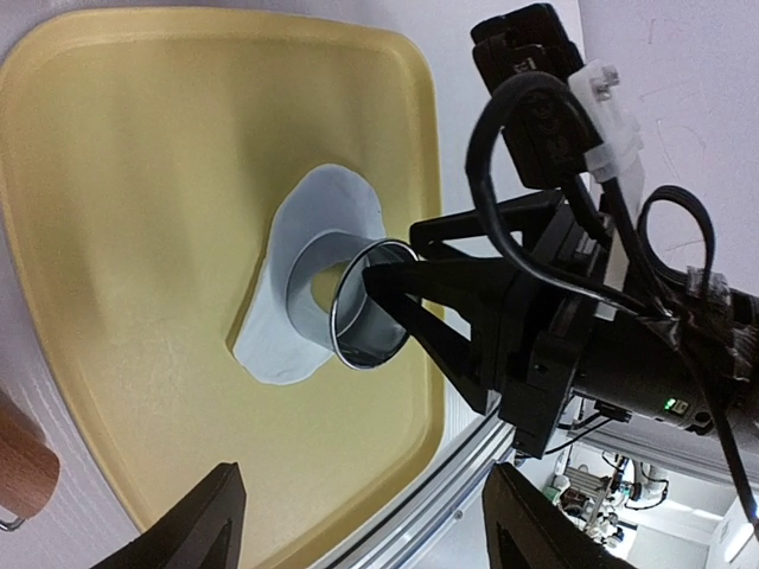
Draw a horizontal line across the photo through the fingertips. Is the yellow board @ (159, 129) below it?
no
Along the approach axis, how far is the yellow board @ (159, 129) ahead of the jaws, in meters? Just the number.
0.078
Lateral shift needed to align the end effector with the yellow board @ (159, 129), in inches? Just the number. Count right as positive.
-3.1
